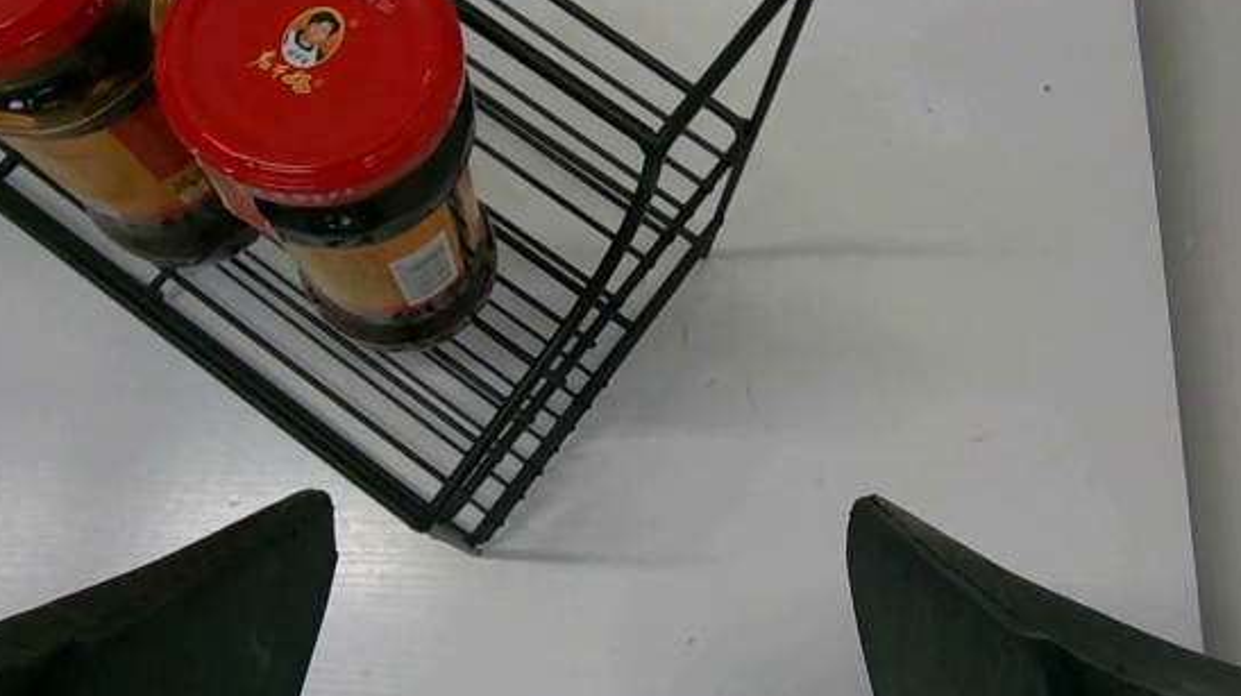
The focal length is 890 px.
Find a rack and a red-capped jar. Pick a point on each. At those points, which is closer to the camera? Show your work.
Rack: at (613, 155), depth ≈ 48.7 cm
Red-capped jar: at (311, 53), depth ≈ 19.1 cm
Depths: 19.1 < 48.7
Closer: red-capped jar
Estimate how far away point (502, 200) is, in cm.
47.9
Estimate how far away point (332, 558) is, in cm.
14.9
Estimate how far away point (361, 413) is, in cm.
44.9
